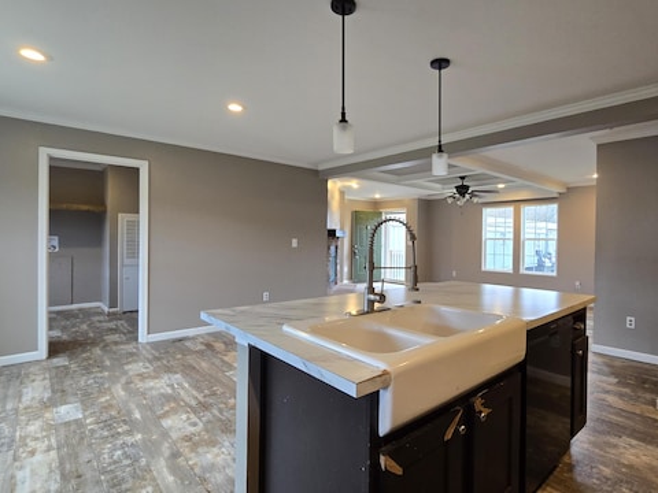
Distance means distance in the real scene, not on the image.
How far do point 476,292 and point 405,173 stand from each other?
4000mm

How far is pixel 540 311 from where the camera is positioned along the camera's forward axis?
5.37 ft

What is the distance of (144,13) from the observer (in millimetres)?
1973

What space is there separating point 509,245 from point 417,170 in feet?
11.0

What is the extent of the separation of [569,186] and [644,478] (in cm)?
614

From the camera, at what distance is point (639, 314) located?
333 cm

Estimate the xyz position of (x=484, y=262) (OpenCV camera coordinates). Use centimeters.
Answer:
(361, 37, 794)

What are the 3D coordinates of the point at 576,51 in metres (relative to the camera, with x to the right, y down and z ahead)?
(1.47, -1.15, 1.97)

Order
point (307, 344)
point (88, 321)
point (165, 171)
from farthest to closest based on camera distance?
point (88, 321), point (165, 171), point (307, 344)

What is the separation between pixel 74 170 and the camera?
668 cm

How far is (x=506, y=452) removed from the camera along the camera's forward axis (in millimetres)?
1377

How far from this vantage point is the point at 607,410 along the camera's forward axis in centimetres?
239

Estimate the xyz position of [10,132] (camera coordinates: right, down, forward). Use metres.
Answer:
(-2.90, -1.06, 3.74)

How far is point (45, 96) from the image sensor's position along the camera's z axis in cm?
329

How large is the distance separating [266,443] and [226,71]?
231 centimetres

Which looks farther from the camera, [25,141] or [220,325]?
[25,141]

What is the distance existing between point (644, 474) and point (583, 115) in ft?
8.16

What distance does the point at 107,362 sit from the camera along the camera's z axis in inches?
149

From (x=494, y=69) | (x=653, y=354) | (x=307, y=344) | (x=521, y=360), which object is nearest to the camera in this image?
(x=307, y=344)

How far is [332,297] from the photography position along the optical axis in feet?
6.70

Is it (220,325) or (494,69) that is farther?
(494,69)

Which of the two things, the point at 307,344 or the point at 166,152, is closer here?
the point at 307,344

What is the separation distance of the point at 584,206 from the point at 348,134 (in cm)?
644
